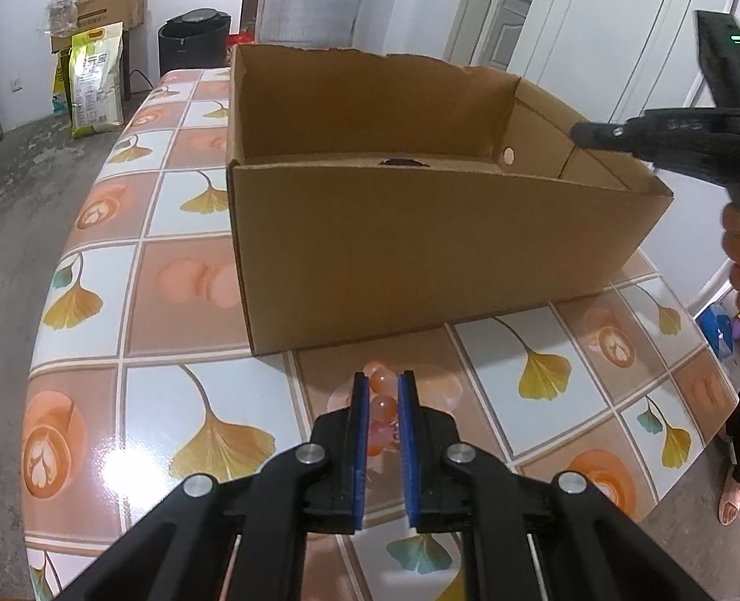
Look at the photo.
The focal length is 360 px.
Which object has the greater depth, the spot at pixel (501,224) or the spot at pixel (445,177)?
Answer:
The spot at pixel (501,224) is the more distant one.
Which object has the greater depth, the spot at pixel (604,442) or the tiled table at (156,420)?
Answer:
The spot at pixel (604,442) is the more distant one.
Which object has the greater depth, the spot at pixel (212,294) or the brown cardboard box at (436,251)?
Answer:
The spot at pixel (212,294) is the more distant one.
Which object has the greater depth, the spot at pixel (250,25) or the spot at pixel (354,201)?
Answer:
The spot at pixel (250,25) is the more distant one.
Give me the depth of the spot at pixel (424,563).
Answer:
It's 5.2 inches away.
In the actual world, the tiled table at (156,420) is how far from the brown cardboard box at (436,251)?
Answer:
Estimated: 6.3 inches.
